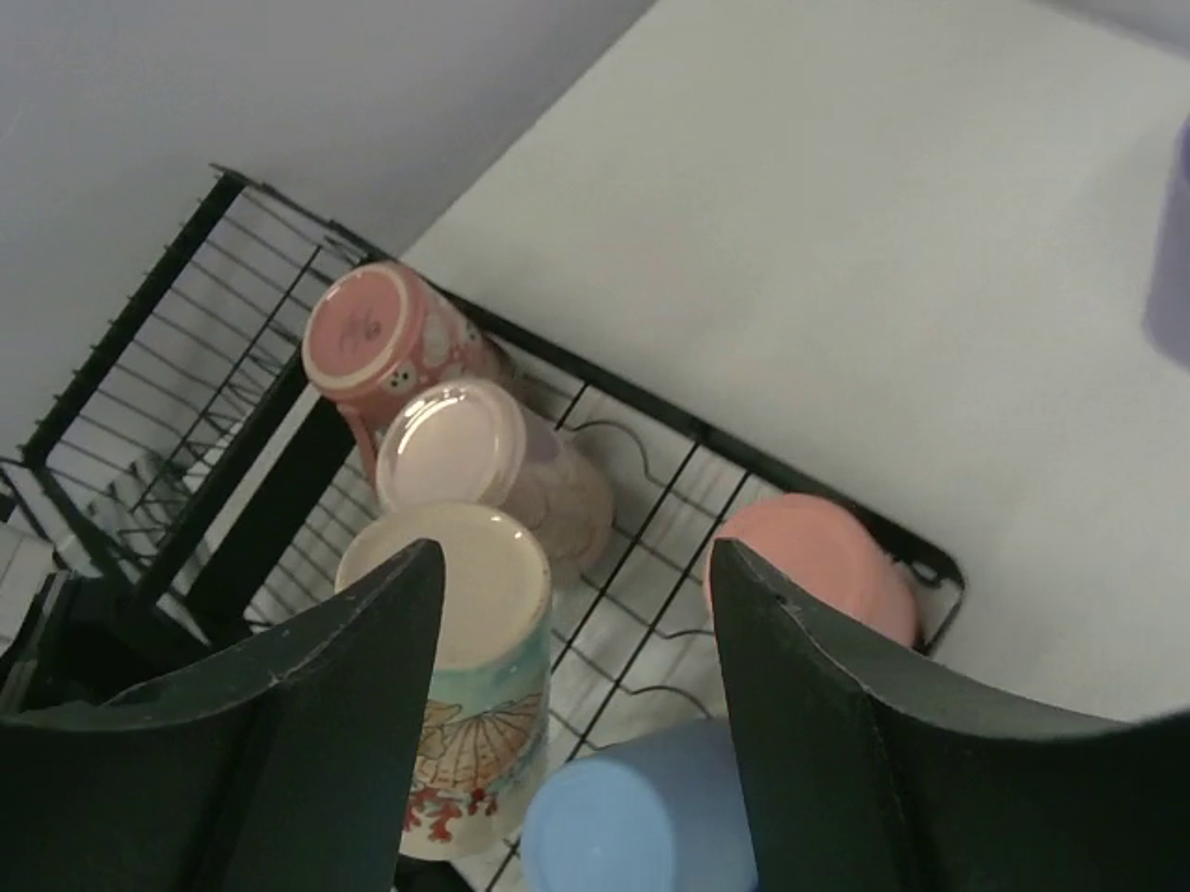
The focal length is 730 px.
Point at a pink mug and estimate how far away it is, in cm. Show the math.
Location: (382, 339)
Edge pixels: (329, 399), (451, 304)
Span in the image = √((451 − 329)² + (399 − 304)²) = 155 px
Real span ≈ 8.6 cm
Depth = focal length × real span ÷ span in the image = 730 × 8.6 ÷ 155 = 40.5 cm
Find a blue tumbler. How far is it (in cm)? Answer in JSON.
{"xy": [642, 816], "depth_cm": 24.1}
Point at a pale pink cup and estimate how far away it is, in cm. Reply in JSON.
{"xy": [804, 534], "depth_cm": 25.4}
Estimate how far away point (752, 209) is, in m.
0.492
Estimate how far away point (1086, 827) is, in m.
0.044
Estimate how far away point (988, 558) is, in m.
0.363
